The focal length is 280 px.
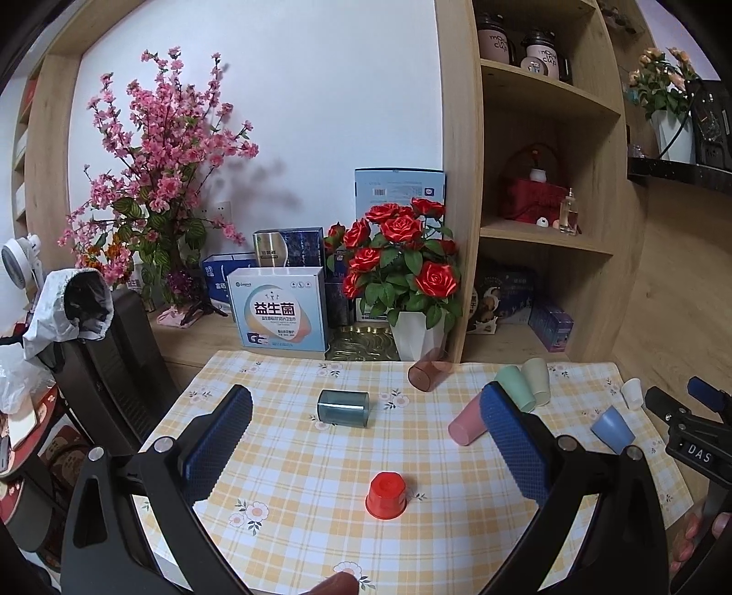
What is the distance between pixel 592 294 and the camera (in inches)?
24.05

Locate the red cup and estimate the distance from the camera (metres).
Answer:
(385, 495), 0.322 metres

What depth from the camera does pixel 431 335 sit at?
0.65 meters

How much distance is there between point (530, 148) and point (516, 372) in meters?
0.66

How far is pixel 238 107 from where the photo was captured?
2.524 ft

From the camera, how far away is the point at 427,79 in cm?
68.7

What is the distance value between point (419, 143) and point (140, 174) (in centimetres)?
93.8

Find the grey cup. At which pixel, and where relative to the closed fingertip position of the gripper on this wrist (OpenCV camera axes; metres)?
(343, 408), offset (-0.039, 0.159, 0.369)

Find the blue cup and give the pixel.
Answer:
(613, 428)

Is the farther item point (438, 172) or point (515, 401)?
point (438, 172)

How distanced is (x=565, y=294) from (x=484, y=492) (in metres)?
0.70

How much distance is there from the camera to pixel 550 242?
52.4 centimetres

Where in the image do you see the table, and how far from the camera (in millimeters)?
(293, 462), 436 millimeters

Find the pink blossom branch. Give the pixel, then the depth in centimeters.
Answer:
(156, 151), 55.8 centimeters

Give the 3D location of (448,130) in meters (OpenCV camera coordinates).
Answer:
(0.239, -0.495, 0.669)

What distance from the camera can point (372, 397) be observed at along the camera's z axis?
0.60 meters

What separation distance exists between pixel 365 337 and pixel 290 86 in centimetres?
90.4

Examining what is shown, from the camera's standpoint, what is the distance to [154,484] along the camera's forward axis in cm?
4.7

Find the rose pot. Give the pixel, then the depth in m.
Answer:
(412,330), 0.652 m

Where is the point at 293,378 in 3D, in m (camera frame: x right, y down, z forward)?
(-0.173, 0.182, 0.656)

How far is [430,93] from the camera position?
71.0 centimetres

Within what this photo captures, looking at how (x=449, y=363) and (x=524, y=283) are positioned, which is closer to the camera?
(x=449, y=363)

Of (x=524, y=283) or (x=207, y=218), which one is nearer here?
(x=524, y=283)
